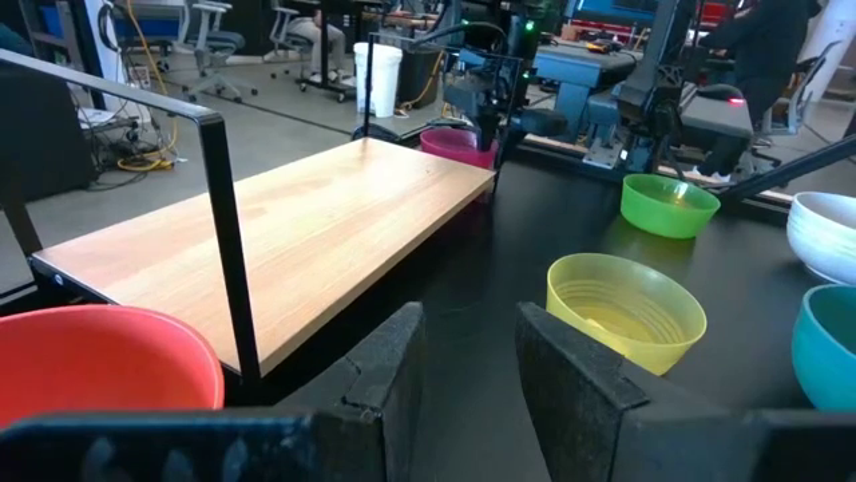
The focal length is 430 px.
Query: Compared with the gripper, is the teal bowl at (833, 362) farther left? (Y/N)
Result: N.
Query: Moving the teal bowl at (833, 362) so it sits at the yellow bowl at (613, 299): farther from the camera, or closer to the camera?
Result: Farther.
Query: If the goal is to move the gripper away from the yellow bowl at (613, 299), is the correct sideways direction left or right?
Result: Left.
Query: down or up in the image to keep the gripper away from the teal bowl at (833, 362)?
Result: Up.
